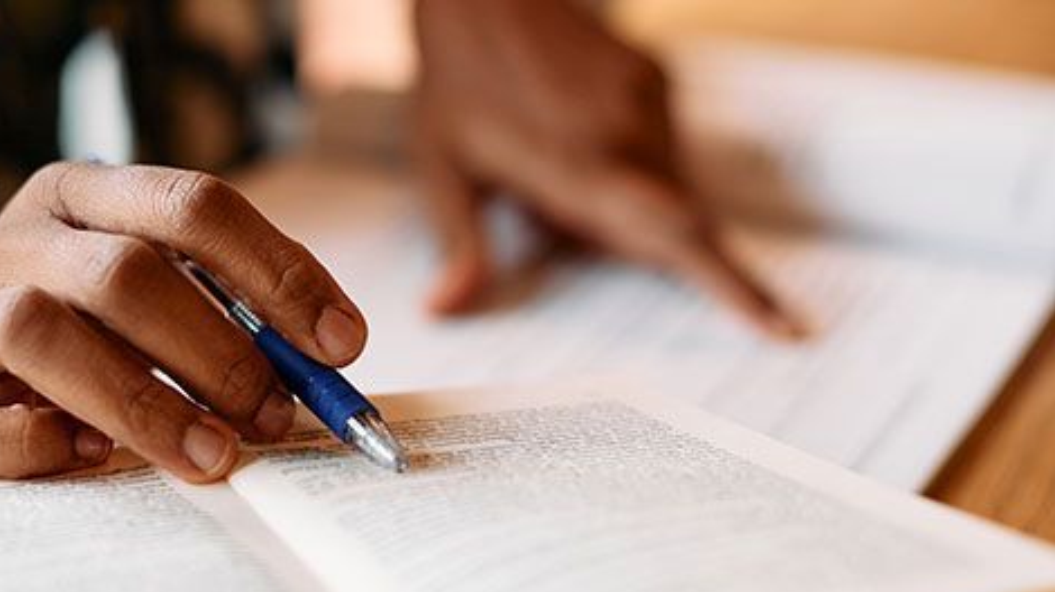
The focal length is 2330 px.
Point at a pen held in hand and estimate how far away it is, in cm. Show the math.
Position in the image: (310, 380)
Edges: (176, 254), (405, 469)
Apparent size = sqrt((405 - 176)^2 + (469 - 254)^2) = 314 px
True size: about 7.5 cm
Distance from the camera = focal length * true size / apparent size = 2330 * 7.5 / 314 = 55.7 cm
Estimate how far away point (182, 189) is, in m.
0.567
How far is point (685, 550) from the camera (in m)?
0.491
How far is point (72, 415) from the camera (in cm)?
57.1
